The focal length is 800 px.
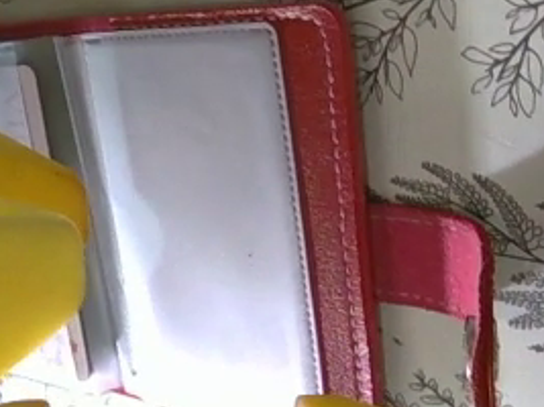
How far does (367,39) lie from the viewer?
151 mm

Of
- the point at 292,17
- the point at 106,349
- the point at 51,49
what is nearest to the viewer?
the point at 292,17

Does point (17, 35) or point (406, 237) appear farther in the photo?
point (17, 35)

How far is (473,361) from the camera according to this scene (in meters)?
0.165

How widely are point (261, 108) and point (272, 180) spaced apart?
1.5cm

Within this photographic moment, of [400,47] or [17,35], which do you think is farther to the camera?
[17,35]

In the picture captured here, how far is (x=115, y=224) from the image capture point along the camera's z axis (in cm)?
19.3

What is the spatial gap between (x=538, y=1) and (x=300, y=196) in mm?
56

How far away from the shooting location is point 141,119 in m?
0.177

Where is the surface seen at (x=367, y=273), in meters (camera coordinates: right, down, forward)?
(0.019, 0.014, 0.164)

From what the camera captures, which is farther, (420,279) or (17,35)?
(17,35)

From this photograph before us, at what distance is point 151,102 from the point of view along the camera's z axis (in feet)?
0.573

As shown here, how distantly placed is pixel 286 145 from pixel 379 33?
2.8cm

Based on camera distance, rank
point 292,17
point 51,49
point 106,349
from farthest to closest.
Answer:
1. point 106,349
2. point 51,49
3. point 292,17

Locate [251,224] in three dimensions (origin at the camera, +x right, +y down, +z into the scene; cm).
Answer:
(-0.5, 0.4, 17.0)

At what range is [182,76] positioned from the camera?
6.65 inches

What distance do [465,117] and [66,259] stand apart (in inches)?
2.97

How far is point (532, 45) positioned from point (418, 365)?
7.0 centimetres

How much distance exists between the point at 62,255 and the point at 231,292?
0.210 ft

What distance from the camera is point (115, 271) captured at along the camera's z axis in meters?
0.199

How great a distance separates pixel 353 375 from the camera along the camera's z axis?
17.1 centimetres

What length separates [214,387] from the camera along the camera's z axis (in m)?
0.195

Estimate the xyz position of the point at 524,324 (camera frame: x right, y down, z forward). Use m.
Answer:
(0.046, 0.022, 0.157)
